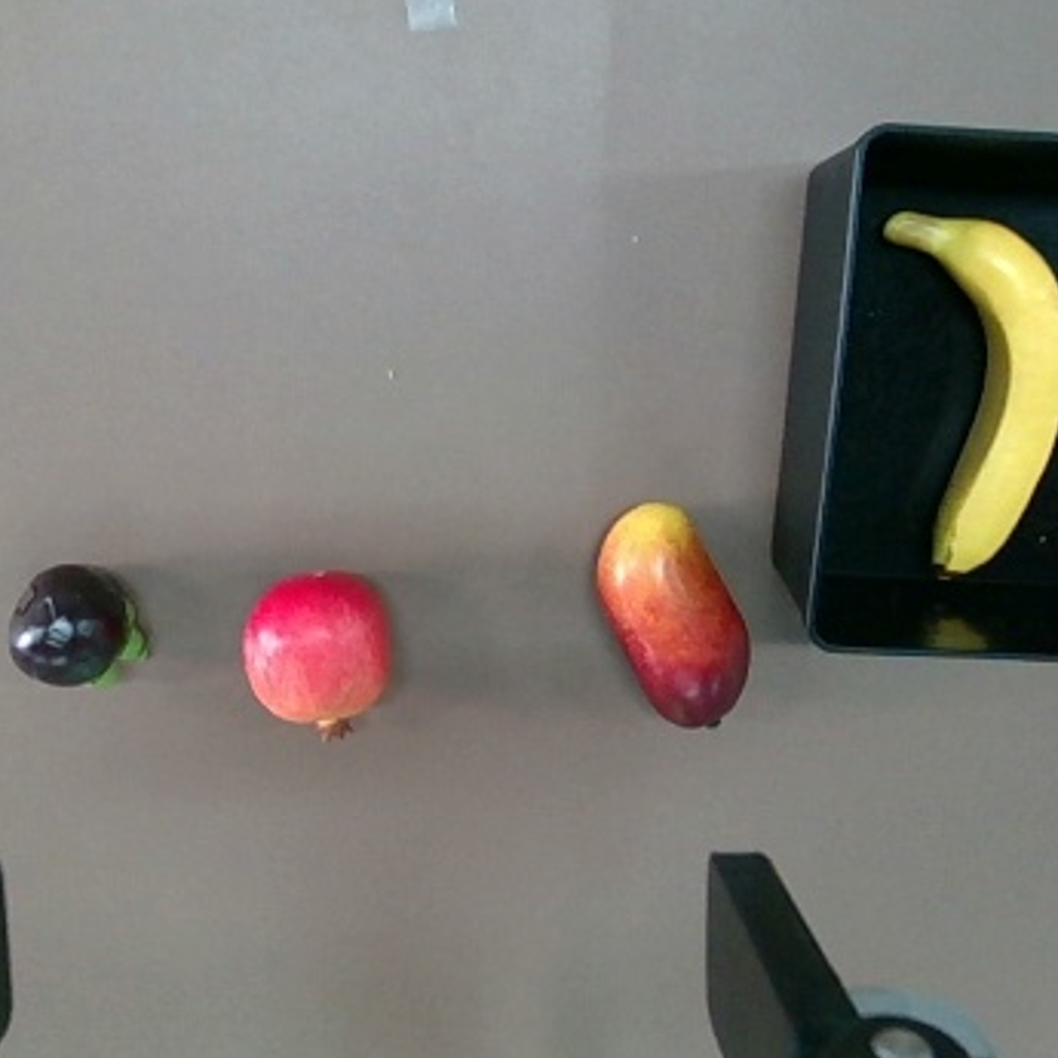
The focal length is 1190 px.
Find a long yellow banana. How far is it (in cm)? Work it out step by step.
Location: (1013, 286)
Opposite edges: (968, 217), (1014, 527)
Size in the image = √((1014 - 968)² + (527 - 217)²) = 313 px
Real size ≈ 15.8 cm
Distance = focal length × real size / size in the image = 1190 × 15.8 / 313 = 60.1 cm
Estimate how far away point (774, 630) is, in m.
0.66
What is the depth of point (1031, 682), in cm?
66.4
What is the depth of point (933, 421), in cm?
63.8
